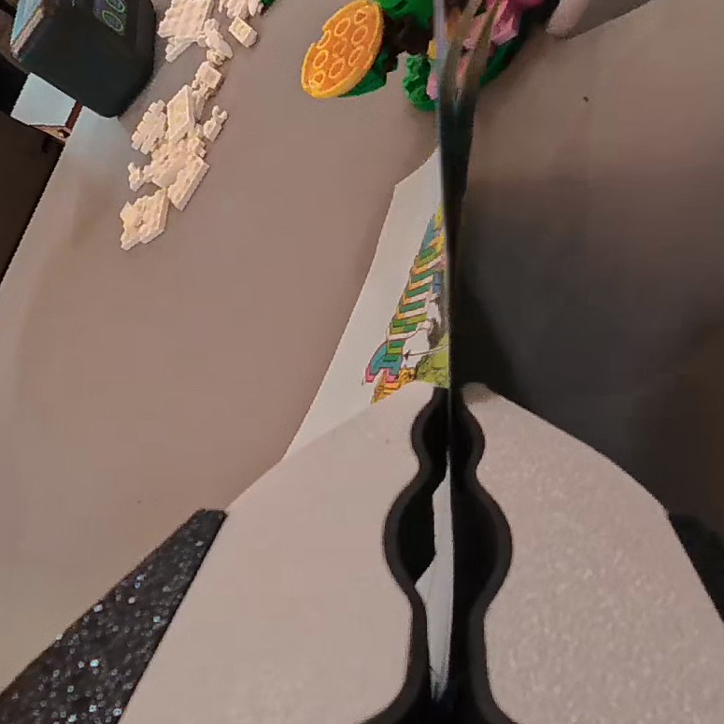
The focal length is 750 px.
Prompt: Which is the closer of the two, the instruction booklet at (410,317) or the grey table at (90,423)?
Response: It's the instruction booklet.

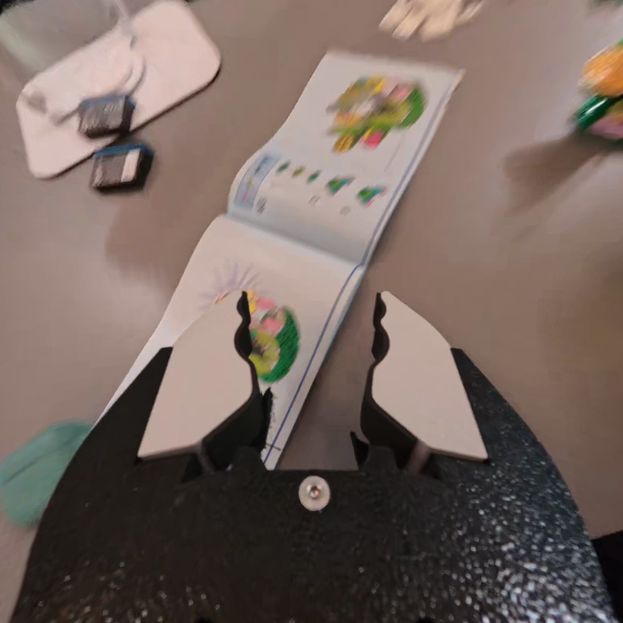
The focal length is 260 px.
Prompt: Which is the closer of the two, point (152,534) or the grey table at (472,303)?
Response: It's point (152,534).

